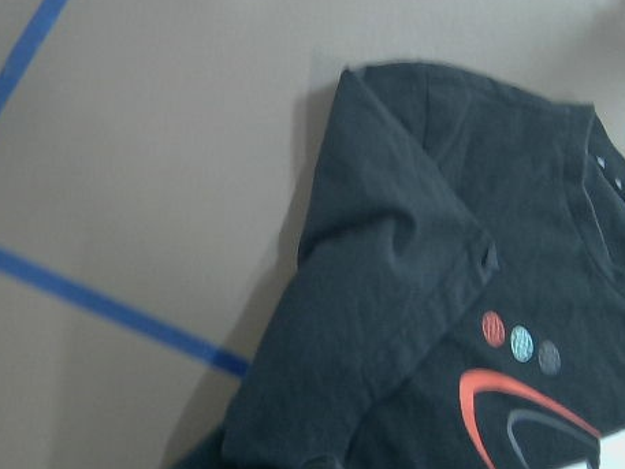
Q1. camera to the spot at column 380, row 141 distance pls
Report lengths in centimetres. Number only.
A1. 36.8

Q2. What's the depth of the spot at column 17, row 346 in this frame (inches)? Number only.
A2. 11.1

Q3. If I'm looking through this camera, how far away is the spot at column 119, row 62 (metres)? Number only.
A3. 0.324

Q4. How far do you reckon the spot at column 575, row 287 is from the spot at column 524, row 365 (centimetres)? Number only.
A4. 6.8

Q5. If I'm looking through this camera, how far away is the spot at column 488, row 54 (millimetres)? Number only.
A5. 442

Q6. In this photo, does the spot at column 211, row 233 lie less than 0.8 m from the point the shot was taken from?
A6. Yep

